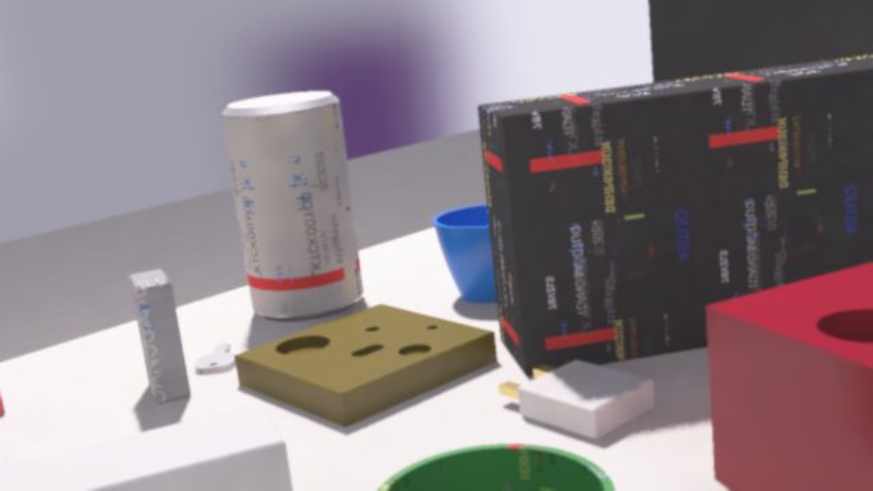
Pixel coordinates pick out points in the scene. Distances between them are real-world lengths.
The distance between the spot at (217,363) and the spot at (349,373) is 9.8cm.
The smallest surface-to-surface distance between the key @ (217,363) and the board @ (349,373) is 2.1cm.
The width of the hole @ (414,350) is 1.5cm.
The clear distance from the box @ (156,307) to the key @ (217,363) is 0.8cm.
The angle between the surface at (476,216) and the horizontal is 84°.
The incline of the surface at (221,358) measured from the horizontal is 2°.
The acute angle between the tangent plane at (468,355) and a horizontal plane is 90°.
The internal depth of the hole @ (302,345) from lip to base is 0.6cm.
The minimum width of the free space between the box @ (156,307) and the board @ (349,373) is 2.3cm.
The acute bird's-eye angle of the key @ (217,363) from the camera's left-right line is 88°.
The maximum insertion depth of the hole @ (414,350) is 0.3cm.
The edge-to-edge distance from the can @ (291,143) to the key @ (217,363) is 3.8cm.
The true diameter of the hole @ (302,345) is 2.6cm.
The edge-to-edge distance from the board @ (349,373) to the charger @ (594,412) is 3.7cm.
